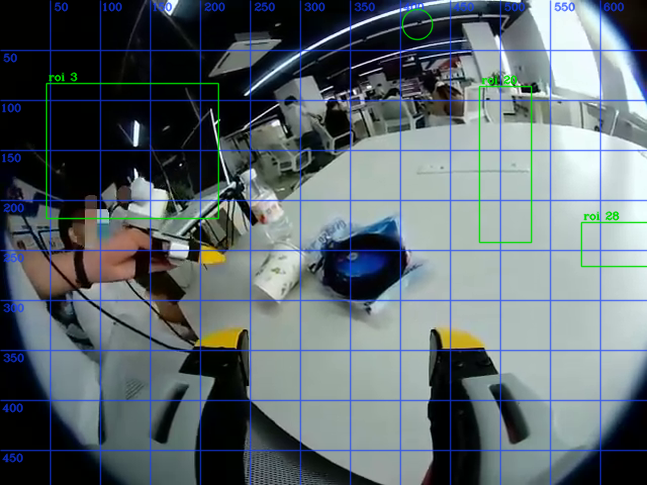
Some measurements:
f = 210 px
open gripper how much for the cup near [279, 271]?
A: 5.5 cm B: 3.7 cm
A
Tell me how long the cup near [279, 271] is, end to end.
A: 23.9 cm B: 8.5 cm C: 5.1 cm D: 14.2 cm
B
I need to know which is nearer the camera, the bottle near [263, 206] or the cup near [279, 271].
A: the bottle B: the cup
B
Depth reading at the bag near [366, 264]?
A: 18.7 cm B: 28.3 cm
B
